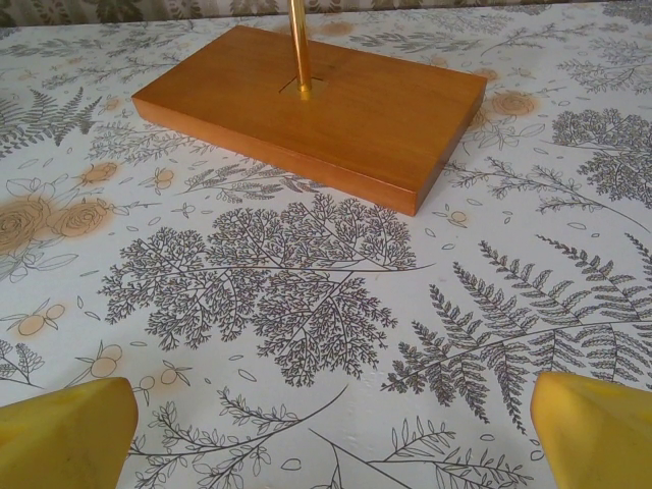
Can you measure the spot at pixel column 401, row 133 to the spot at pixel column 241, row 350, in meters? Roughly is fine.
0.15 meters
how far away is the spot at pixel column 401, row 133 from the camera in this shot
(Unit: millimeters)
230 millimeters
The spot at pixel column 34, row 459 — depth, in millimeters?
64 millimeters
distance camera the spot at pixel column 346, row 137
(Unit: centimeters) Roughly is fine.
23 centimeters
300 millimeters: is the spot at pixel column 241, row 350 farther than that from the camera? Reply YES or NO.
NO
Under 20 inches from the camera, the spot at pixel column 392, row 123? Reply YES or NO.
YES
